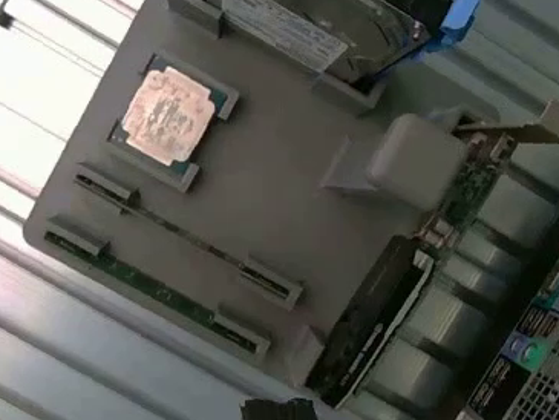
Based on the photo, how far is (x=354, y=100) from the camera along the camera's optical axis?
1.074 ft

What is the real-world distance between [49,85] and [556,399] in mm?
322

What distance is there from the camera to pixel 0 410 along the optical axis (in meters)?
0.358

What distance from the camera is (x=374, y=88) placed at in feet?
1.054

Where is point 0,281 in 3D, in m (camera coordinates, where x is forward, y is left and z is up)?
(0.353, 0.169, -0.043)

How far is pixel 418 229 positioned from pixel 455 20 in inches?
5.88

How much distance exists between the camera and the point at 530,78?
1.230 feet

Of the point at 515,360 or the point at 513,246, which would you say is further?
the point at 513,246

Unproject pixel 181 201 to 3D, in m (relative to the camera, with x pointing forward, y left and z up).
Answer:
(0.351, 0.058, 0.005)

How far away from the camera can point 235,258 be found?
0.355 metres

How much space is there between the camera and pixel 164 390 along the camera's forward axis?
36.6 cm

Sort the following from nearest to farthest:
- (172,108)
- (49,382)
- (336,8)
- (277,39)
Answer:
(336,8), (277,39), (172,108), (49,382)

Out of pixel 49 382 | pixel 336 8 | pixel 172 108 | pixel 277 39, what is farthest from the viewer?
pixel 49 382

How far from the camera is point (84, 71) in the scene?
0.351m

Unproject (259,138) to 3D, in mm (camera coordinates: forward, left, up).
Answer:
(353, 12, 41)

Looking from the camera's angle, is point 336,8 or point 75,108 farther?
point 75,108

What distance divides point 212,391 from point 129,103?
18.1 cm

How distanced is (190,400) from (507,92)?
0.883 ft

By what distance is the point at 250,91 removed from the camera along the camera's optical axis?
351mm

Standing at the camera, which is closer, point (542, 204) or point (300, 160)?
point (300, 160)

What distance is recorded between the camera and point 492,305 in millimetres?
381

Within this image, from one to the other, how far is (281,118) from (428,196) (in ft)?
0.479

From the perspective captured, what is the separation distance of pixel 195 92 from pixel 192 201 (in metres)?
0.062
